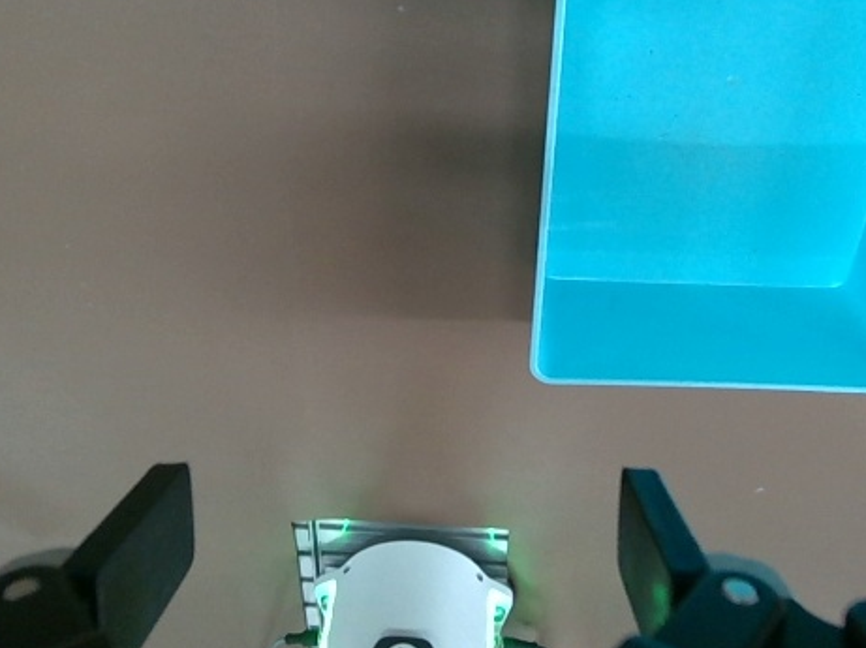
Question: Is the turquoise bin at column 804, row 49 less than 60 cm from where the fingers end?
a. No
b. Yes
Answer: b

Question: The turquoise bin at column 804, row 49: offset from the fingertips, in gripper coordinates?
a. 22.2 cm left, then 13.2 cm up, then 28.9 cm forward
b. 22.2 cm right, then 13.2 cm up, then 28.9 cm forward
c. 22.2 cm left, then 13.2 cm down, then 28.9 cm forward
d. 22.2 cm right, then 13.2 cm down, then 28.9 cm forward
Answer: b

